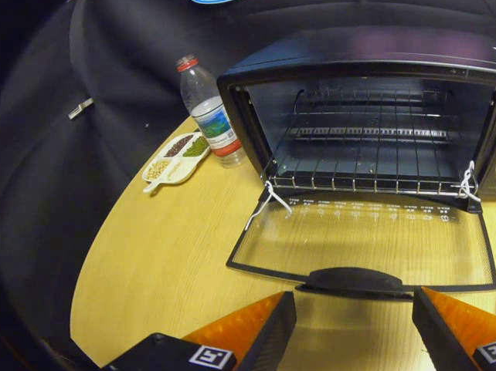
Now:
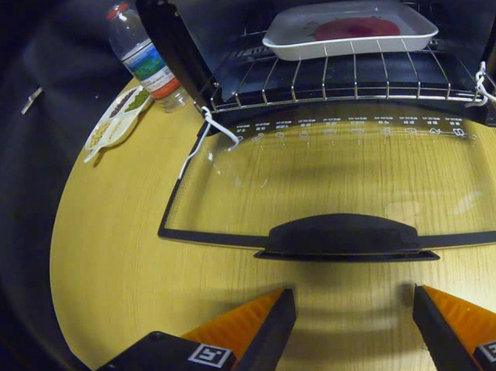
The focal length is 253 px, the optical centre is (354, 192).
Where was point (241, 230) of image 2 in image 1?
[285, 269]
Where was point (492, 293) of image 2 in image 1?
hidden
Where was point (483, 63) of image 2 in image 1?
[472, 162]
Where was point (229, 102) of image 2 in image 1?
[283, 177]
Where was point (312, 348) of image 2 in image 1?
[324, 355]
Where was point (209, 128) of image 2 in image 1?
[270, 197]
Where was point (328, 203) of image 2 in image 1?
[350, 260]
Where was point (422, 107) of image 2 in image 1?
[421, 198]
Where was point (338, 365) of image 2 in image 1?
[340, 369]
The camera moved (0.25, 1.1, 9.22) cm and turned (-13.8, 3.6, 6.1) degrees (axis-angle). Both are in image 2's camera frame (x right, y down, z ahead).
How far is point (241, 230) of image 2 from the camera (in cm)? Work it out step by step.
In image 1: (285, 269)
Lens distortion: too large to triangulate
Depth ≈ 17.8 cm
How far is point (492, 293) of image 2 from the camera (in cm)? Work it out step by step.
In image 1: hidden, so can't triangulate
Depth ≈ 14.7 cm
